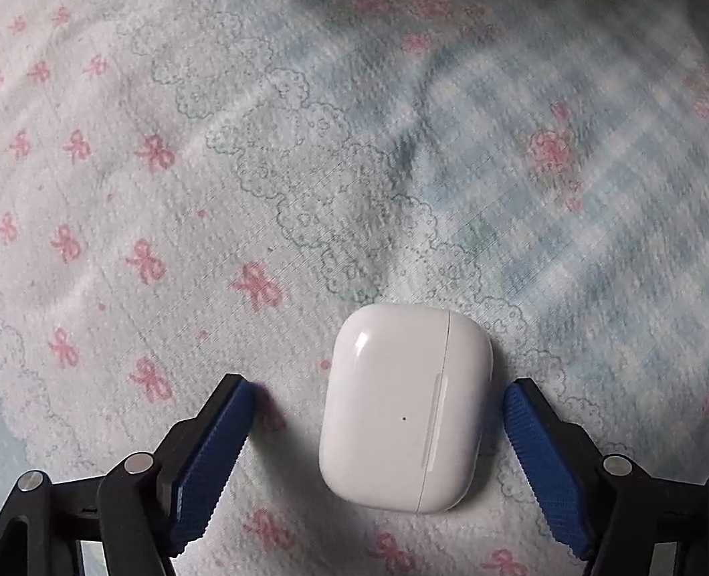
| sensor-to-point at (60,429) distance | 11.7 cm |
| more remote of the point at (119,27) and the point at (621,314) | The point at (119,27) |
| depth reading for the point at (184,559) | 11.0 cm |
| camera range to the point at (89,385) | 11.8 cm |
